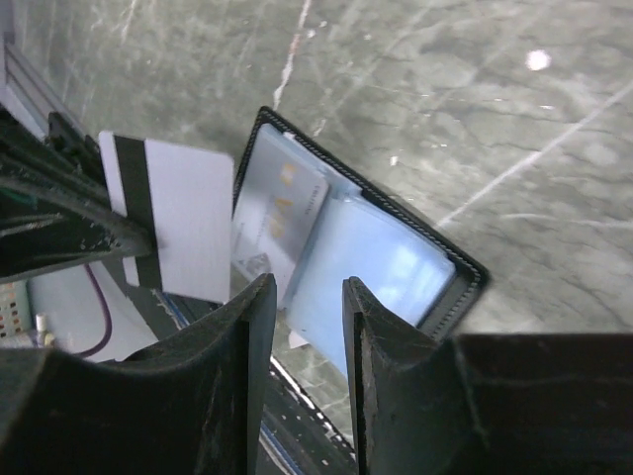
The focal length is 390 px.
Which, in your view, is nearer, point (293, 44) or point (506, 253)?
point (506, 253)

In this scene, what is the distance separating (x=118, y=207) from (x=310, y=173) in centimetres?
9.2

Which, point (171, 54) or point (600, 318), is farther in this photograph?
point (171, 54)

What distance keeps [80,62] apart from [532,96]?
17.07 inches

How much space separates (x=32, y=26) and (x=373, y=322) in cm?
58.9

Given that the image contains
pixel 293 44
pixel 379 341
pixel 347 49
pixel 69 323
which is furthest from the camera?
pixel 69 323

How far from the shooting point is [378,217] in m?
0.183

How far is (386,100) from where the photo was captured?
0.180 m

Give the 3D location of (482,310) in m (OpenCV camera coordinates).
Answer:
(0.069, 0.033, 0.169)

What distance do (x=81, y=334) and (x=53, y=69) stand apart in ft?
1.200

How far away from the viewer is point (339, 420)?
241mm

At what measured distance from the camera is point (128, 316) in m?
0.427

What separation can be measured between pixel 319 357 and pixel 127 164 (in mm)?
156

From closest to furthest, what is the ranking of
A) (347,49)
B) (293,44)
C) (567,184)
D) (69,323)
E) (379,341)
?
(379,341) < (567,184) < (347,49) < (293,44) < (69,323)

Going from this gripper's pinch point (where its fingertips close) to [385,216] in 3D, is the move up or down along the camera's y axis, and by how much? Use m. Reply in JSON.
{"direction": "up", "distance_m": 0.025}

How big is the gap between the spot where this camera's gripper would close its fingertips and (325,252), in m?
0.058

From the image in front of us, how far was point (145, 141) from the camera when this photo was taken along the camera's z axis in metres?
0.150

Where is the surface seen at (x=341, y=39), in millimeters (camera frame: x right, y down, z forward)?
(9, -96, 189)

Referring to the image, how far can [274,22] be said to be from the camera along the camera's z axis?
215 millimetres

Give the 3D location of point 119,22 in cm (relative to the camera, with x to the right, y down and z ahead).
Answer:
(-17.5, -18.2, 32.9)

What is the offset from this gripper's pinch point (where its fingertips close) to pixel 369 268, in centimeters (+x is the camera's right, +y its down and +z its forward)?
(2.5, 0.0, 4.2)

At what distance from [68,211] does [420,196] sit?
154 millimetres

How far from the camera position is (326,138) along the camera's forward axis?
207mm

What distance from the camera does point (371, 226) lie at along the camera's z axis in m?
0.186

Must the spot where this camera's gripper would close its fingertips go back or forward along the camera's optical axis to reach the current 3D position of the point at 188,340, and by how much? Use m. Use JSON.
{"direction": "back", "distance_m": 0.066}

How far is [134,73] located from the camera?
32.8 centimetres

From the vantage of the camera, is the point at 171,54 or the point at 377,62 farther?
the point at 171,54
